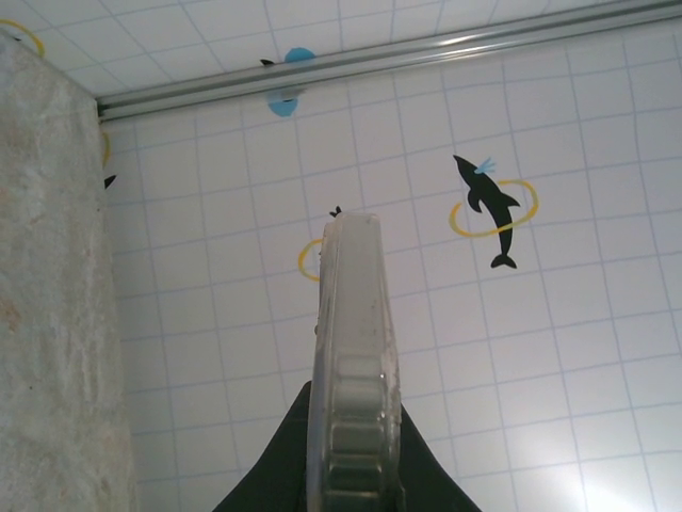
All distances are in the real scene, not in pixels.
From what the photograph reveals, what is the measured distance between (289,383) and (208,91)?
18.21 inches

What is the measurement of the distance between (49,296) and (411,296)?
0.46 metres

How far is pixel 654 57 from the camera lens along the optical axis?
2.067 feet

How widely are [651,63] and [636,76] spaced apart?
2.9 centimetres

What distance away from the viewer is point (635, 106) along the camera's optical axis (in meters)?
0.63

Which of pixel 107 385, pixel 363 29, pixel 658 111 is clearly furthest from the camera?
pixel 658 111

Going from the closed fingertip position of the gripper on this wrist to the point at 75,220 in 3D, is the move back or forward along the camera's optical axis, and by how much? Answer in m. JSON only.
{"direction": "forward", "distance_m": 0.421}

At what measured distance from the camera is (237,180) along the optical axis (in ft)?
2.15

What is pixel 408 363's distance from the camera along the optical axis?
625 mm

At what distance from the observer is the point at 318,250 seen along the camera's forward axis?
2.105 ft

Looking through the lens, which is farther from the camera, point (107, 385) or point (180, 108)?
point (180, 108)

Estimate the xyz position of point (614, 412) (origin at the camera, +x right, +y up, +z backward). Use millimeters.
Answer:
(402, -226, -605)

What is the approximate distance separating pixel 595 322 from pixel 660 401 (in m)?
0.14

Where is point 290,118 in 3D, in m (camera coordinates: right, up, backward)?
(-0.078, 0.219, -0.656)

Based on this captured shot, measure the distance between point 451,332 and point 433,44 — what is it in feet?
1.42

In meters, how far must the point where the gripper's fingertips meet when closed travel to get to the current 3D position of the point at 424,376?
0.56

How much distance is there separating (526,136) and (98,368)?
0.68 meters

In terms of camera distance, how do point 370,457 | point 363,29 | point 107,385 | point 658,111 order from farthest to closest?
point 658,111 → point 363,29 → point 107,385 → point 370,457

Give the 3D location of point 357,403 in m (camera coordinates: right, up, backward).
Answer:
(0.003, -0.022, -0.063)

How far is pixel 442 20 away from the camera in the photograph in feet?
1.94

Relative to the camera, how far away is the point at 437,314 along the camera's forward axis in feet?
2.06

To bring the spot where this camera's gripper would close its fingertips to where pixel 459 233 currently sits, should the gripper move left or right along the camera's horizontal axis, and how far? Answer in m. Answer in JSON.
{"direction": "right", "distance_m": 0.180}

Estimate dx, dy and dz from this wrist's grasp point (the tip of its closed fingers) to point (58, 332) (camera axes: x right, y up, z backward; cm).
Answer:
(-31.4, -4.9, -36.4)

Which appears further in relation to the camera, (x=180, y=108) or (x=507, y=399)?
(x=180, y=108)

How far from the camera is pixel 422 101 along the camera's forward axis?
0.65 meters

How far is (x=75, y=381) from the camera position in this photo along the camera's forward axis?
0.47 meters

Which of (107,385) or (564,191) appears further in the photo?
(564,191)
